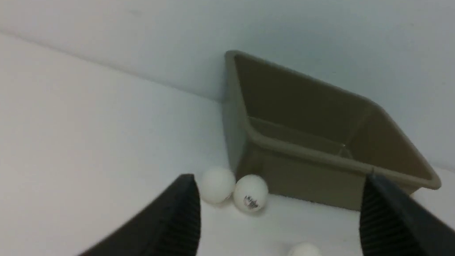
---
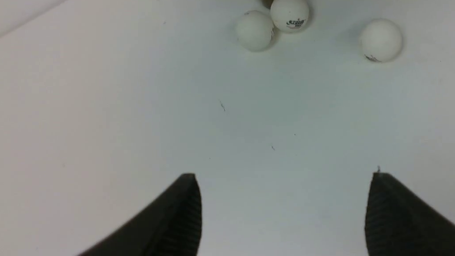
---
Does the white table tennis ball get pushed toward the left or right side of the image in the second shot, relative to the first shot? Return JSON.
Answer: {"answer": "right"}
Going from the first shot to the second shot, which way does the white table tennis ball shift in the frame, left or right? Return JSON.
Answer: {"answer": "right"}
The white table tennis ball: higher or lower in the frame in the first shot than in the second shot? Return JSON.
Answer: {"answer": "lower"}
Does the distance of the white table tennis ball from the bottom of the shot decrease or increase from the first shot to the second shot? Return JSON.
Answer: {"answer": "increase"}
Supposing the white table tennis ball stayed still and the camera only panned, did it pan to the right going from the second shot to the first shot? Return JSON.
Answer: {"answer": "yes"}
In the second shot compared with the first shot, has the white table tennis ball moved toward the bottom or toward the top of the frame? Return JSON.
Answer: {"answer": "toward the top"}
